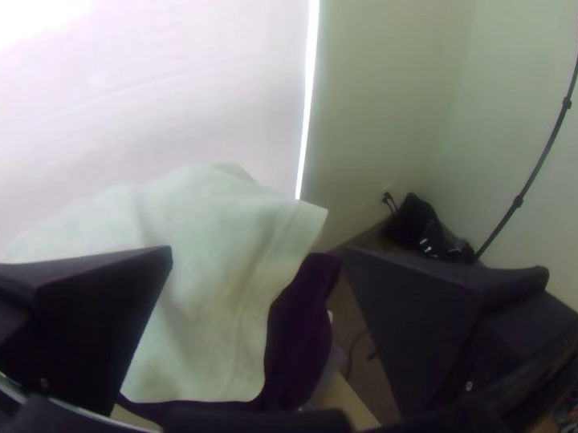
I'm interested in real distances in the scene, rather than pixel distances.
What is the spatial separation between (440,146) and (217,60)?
132.3 centimetres

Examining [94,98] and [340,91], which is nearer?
[94,98]

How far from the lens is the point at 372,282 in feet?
0.288

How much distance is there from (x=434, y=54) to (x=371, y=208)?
79.4 cm

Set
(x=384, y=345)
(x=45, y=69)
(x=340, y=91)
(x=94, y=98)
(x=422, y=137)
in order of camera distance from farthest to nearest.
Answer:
(x=422, y=137) → (x=340, y=91) → (x=94, y=98) → (x=45, y=69) → (x=384, y=345)

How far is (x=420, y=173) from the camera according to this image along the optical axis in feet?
4.734

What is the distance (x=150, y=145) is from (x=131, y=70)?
0.572 ft

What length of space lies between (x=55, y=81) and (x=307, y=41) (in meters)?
0.550

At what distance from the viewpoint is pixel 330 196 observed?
3.420ft

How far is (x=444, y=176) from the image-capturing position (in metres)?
1.424

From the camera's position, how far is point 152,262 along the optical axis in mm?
83

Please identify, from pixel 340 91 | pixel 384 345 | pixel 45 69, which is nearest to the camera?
pixel 384 345

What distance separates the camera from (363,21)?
57.1 centimetres

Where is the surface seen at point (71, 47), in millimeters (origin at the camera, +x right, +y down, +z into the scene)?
(-375, -286, 298)

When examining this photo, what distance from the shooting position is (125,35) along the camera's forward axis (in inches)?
13.57

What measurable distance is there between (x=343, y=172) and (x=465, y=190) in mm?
902

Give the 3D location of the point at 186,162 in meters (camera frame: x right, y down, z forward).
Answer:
(-0.239, -0.124, 0.605)

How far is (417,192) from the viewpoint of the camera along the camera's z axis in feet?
5.276

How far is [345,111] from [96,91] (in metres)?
0.663

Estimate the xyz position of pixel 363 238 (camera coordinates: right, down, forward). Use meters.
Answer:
(0.431, 0.133, 1.563)

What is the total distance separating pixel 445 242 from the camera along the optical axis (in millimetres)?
1526

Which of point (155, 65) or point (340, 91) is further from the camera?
point (340, 91)

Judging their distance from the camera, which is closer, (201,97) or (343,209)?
(201,97)
